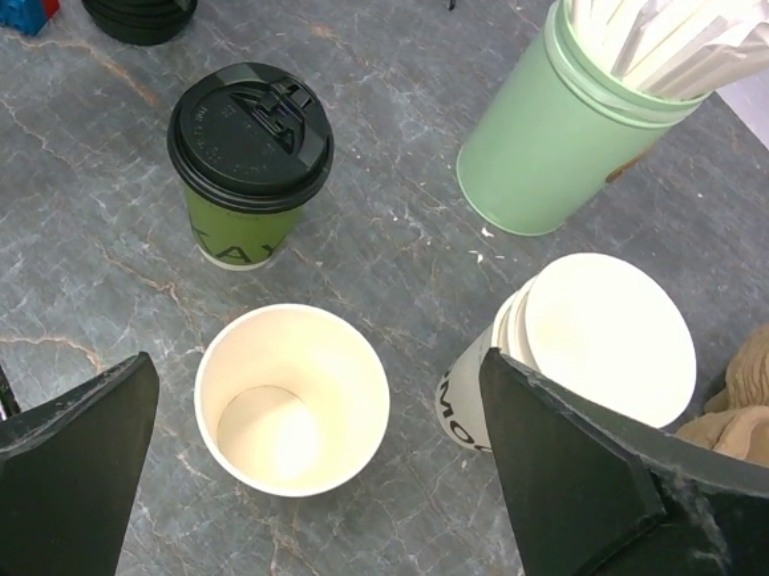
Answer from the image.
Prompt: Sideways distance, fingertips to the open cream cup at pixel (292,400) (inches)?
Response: 0.7 in left.

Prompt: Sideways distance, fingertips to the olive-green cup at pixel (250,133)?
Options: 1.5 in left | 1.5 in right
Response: 1.5 in left

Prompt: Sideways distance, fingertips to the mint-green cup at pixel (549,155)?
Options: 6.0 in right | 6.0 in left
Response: 6.0 in right

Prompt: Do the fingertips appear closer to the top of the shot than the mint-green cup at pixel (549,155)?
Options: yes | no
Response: no

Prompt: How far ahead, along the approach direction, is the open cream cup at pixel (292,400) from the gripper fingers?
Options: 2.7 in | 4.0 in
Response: 4.0 in

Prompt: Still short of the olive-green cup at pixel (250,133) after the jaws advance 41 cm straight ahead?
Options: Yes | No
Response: No

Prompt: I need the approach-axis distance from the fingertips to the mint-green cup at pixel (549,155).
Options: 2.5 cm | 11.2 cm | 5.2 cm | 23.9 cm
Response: 23.9 cm

